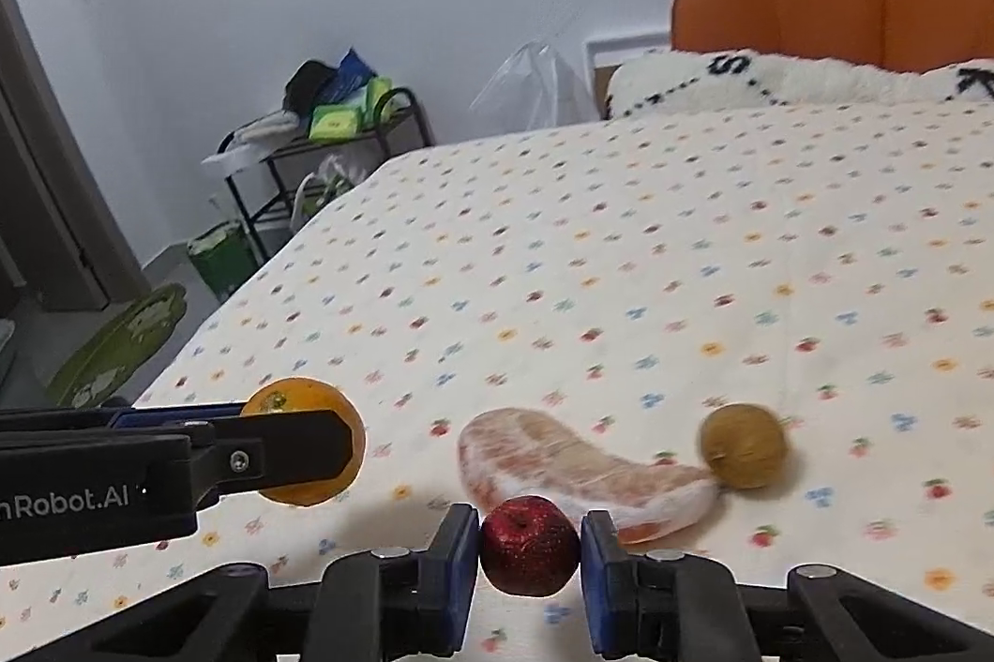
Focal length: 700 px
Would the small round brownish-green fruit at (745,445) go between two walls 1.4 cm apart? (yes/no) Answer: No.
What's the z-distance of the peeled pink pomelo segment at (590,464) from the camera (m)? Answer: 0.211 m, roughly.
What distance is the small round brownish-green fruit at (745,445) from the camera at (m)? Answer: Somewhere near 0.193 m.
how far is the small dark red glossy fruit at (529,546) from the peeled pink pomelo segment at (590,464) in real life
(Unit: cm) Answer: Straight line: 8.6 cm.
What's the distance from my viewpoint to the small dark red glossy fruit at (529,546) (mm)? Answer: Maybe 127 mm.
